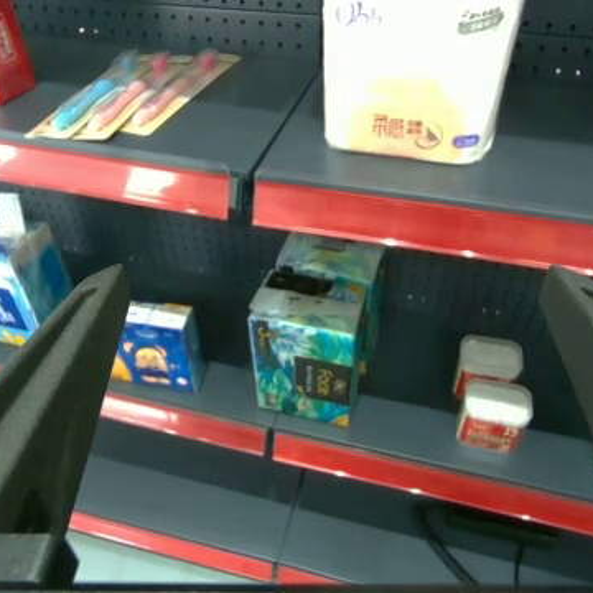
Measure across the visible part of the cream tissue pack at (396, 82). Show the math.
Actual span ≈ 15.1 cm
Edge pixels: (325, 82), (503, 82)
Span in the image = 503 - 325 = 178 px
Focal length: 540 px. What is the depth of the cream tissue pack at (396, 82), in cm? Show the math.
Distance from the camera = focal length * actual span / span in the image = 540 * 15.1 / 178 = 45.8 cm
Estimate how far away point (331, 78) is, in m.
0.481
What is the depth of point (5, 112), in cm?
56.7
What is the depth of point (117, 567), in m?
1.045
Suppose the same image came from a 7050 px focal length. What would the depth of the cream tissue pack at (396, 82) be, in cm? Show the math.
Distance from the camera = focal length * actual span / span in the image = 7050 * 15.1 / 178 = 598.1 cm
